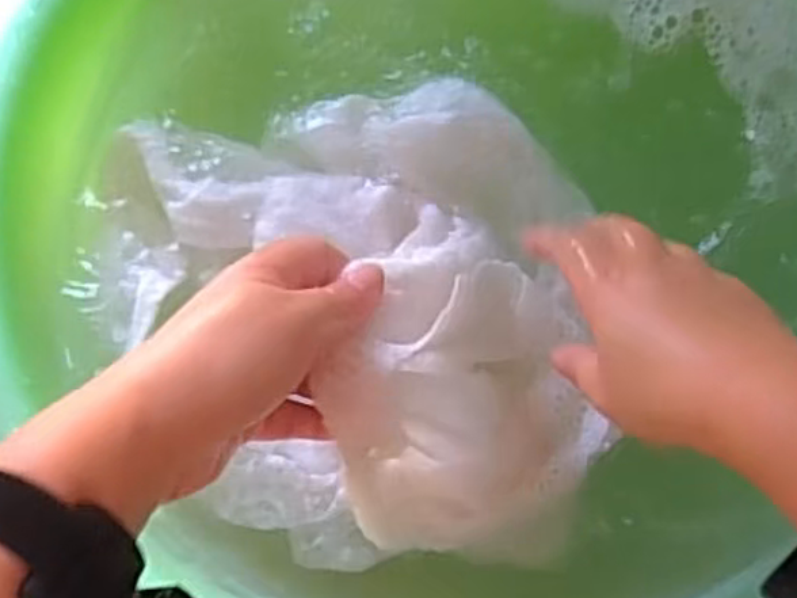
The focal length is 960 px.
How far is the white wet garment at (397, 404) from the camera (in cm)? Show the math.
Endpoints: (127, 130), (556, 547)
Actual size ≈ 27.6 cm
Size in the image = √((556 − 127)² + (547 − 130)²) = 598 px
Depth = focal length × actual size / size in the image = 960 × 27.6 / 598 = 44.3 cm
